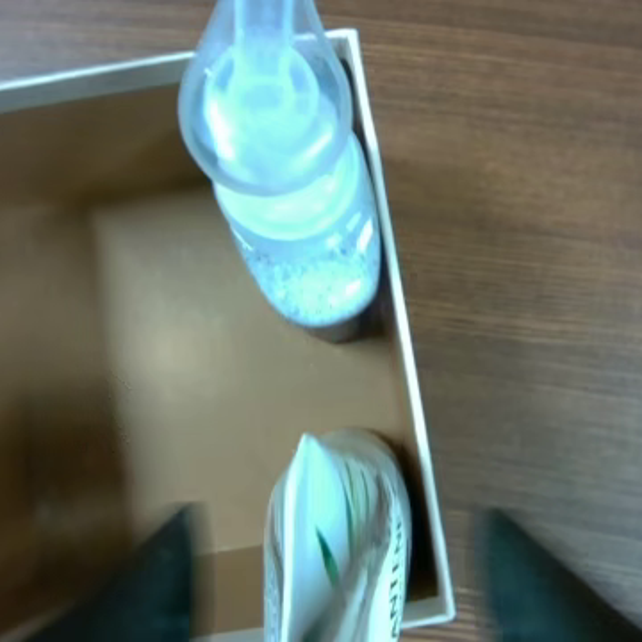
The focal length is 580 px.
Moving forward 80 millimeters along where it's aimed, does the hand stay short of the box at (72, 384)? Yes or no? yes
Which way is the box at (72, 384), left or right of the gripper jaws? left
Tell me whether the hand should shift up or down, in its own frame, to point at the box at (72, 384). down
